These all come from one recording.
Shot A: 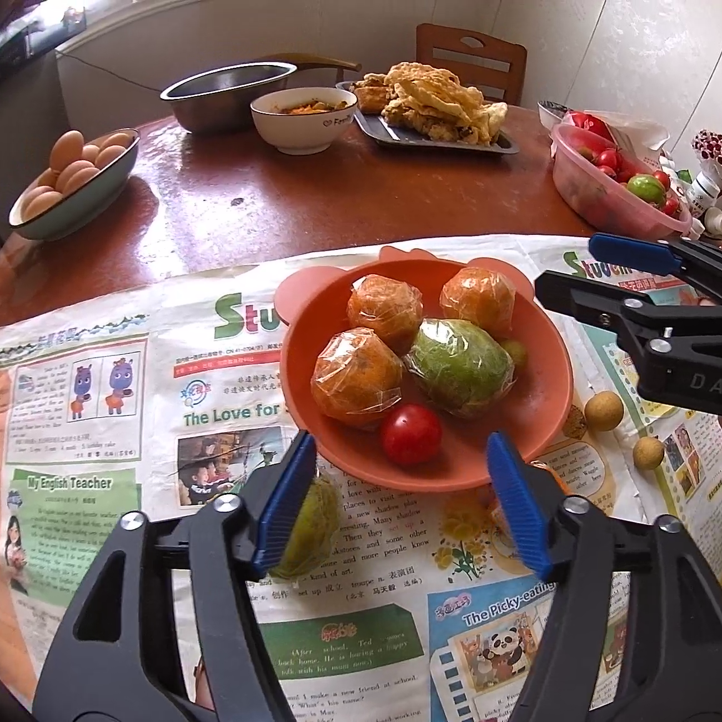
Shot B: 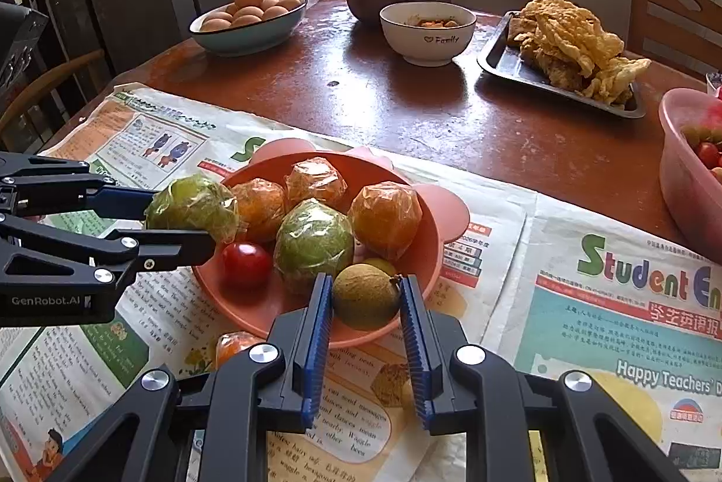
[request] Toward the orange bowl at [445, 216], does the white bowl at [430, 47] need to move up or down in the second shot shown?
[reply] down
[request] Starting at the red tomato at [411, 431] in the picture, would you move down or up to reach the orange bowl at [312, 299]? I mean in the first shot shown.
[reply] up
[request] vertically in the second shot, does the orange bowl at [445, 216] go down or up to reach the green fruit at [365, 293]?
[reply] down
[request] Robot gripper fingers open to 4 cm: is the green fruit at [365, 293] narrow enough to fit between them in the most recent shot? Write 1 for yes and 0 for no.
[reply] 1
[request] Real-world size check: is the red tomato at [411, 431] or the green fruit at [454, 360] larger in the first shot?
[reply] the green fruit
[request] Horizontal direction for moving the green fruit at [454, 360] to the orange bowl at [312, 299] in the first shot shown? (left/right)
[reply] left
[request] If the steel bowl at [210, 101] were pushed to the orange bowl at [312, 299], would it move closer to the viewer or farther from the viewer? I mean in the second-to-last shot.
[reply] closer
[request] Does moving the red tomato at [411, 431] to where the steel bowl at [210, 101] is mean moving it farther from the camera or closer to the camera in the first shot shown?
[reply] farther
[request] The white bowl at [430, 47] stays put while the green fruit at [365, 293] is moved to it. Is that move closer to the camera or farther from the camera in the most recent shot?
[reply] farther
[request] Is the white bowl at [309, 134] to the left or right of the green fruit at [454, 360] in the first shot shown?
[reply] left
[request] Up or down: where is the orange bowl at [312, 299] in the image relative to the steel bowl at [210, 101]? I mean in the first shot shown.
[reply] down
